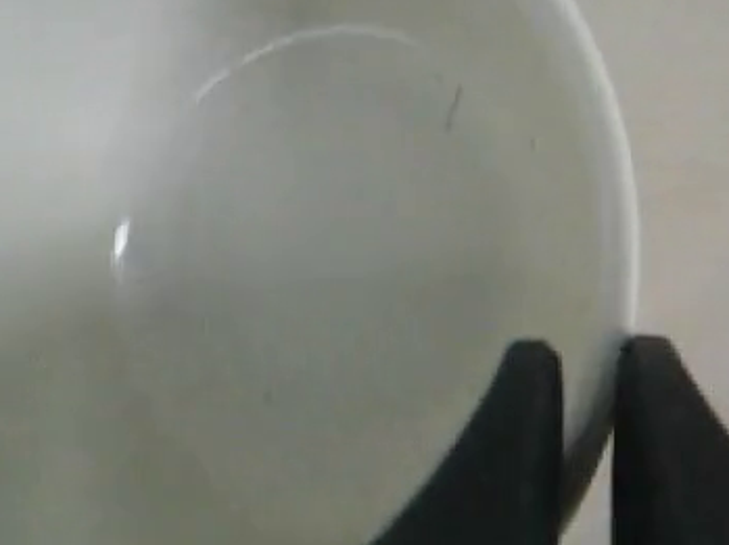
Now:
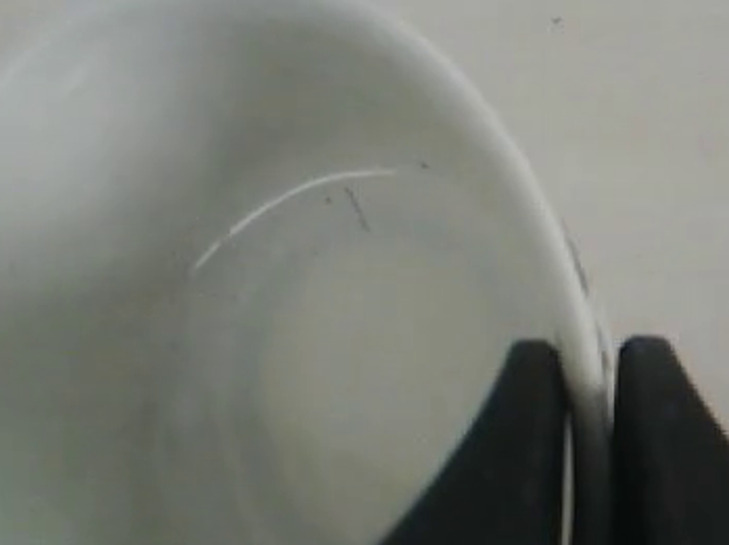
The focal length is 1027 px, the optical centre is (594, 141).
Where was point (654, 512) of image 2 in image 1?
on the gripper
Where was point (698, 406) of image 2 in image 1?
on the gripper
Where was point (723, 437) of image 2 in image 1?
on the gripper
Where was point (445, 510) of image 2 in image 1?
on the gripper
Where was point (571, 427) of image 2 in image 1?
on the gripper
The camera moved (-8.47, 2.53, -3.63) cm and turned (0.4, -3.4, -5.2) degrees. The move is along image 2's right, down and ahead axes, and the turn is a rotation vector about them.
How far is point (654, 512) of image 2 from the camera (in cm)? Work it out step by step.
Same point in image 1: it moves with the camera, so can't triangulate
Depth ~ 8.1 cm
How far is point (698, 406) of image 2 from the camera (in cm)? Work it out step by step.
Same point in image 1: it moves with the camera, so can't triangulate
Depth ~ 9.9 cm
